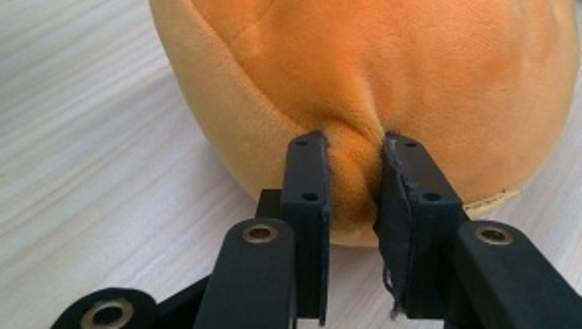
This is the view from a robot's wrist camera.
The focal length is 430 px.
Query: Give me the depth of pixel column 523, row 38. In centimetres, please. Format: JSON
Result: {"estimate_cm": 9.5}
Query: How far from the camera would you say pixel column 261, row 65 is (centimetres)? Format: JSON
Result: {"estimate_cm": 9.9}
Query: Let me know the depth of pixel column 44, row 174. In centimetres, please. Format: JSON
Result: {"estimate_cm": 17.2}
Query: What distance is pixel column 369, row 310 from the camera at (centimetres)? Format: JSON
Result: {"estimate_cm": 14.7}
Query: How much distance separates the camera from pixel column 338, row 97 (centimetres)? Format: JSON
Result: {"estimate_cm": 9.5}
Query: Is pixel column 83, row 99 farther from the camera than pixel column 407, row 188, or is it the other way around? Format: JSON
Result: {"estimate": "pixel column 83, row 99"}
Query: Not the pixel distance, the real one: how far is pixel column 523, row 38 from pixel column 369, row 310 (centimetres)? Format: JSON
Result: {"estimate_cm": 9.8}
